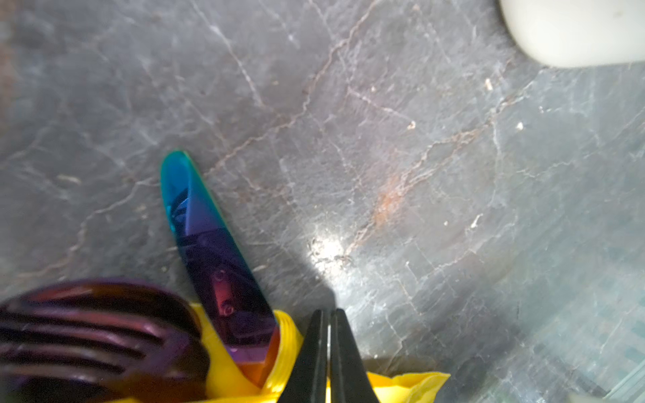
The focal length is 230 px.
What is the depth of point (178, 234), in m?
0.068
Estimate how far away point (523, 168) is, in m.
0.117
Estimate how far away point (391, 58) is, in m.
0.079
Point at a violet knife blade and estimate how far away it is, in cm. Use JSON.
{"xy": [227, 288], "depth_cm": 7.6}
